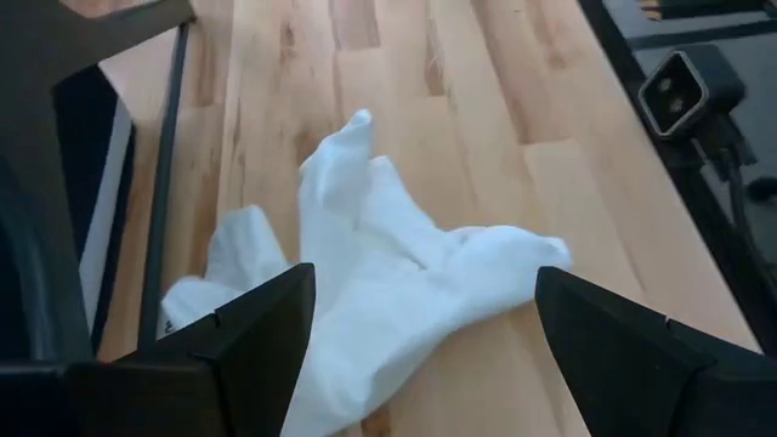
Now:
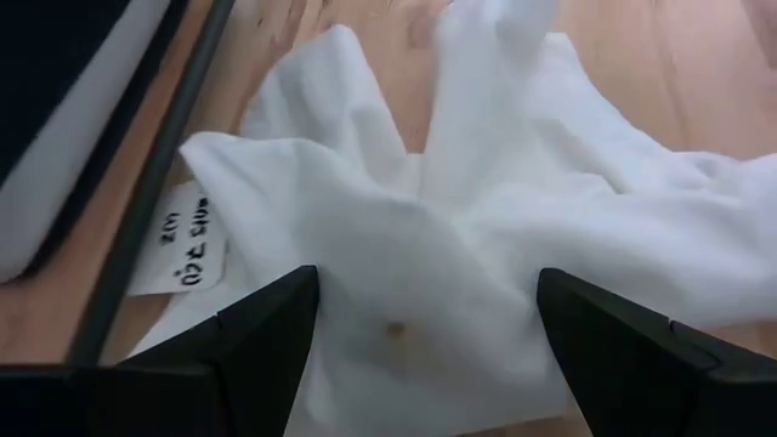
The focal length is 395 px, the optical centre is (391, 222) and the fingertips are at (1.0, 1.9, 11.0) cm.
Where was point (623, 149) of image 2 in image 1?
[420, 239]
